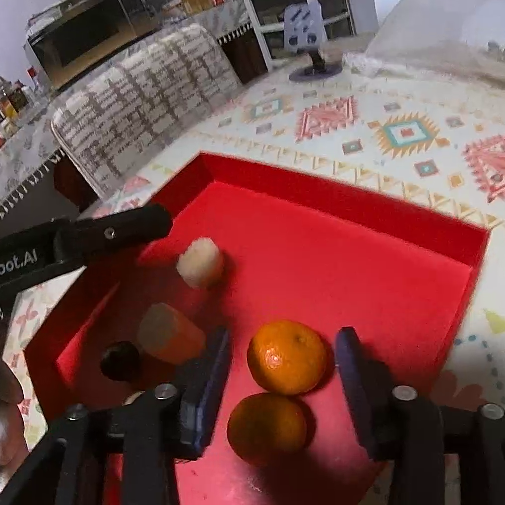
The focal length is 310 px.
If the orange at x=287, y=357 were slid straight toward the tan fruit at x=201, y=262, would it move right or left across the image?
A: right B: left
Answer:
B: left
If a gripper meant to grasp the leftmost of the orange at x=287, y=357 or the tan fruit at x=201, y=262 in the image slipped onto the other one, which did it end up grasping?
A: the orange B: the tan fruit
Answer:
A: the orange
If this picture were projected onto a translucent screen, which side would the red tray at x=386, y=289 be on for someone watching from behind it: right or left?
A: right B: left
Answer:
B: left
